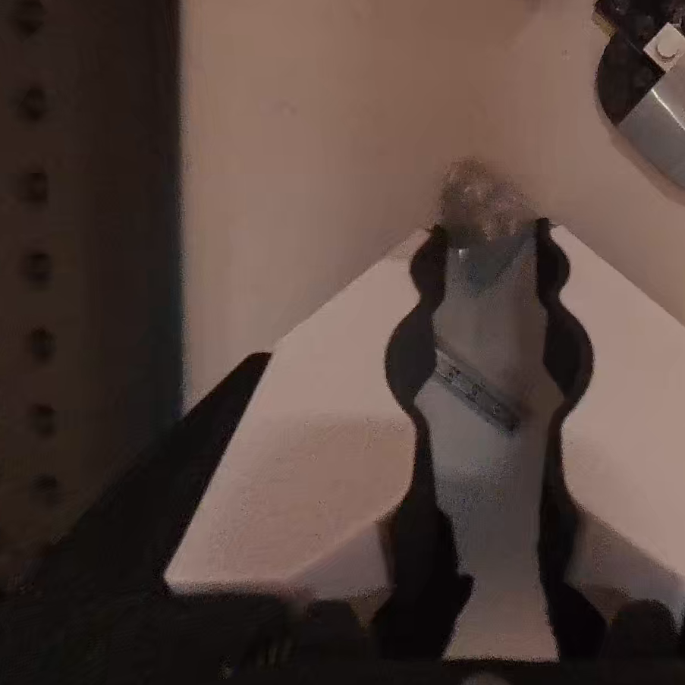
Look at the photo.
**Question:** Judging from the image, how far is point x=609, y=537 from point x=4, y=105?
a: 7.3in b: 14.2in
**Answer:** a

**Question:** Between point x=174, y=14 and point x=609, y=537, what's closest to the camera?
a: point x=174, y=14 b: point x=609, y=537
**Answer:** b

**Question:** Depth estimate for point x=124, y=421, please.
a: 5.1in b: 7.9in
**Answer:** b

